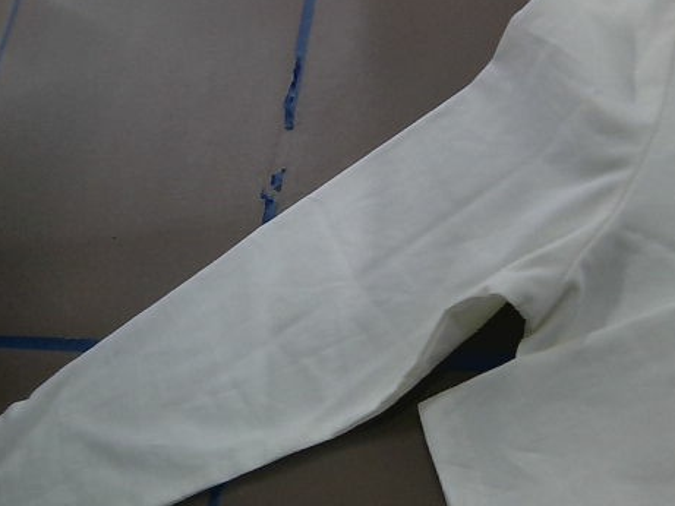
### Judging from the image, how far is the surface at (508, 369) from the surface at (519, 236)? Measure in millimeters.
Around 65 millimeters.

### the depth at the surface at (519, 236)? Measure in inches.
I'd estimate 12.8 inches.

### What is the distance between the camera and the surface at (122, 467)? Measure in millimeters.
Somewhere near 410 millimeters.

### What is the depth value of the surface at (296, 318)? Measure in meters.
That's 0.379 meters.

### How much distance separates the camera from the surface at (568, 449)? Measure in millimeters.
It's about 279 millimeters away.

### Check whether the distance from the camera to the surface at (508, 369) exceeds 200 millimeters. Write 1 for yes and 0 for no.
1

